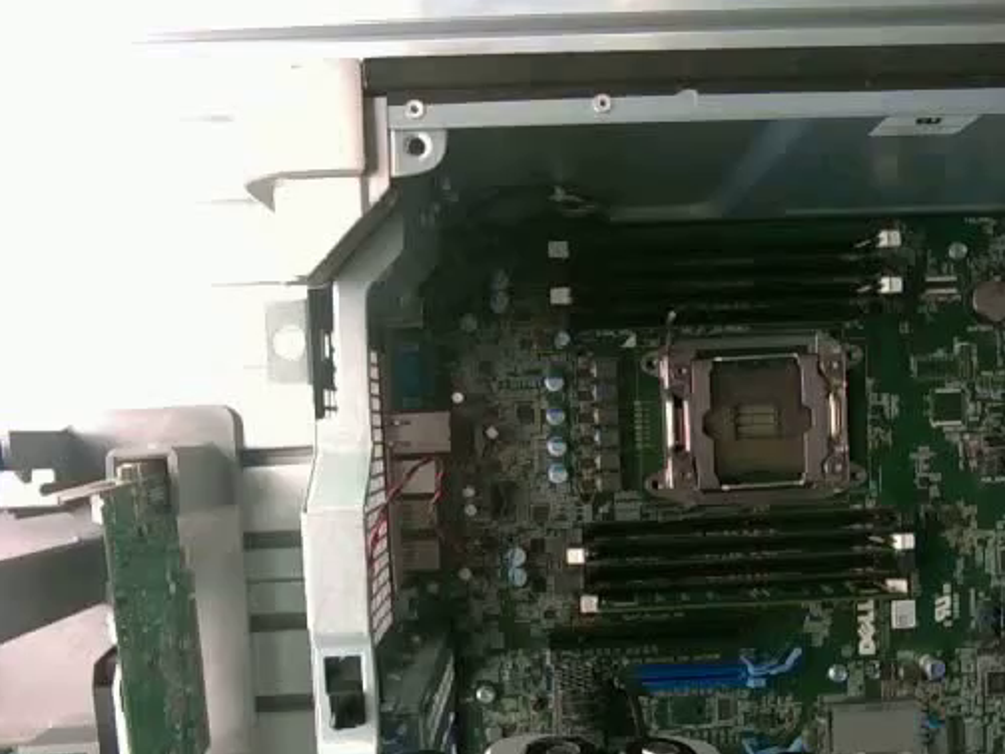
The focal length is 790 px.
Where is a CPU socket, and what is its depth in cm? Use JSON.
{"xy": [754, 405], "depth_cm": 35.9}
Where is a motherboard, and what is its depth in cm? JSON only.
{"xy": [718, 471], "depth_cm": 35.9}
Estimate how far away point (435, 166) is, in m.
0.209
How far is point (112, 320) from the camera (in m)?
0.372
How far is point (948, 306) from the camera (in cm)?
36.3
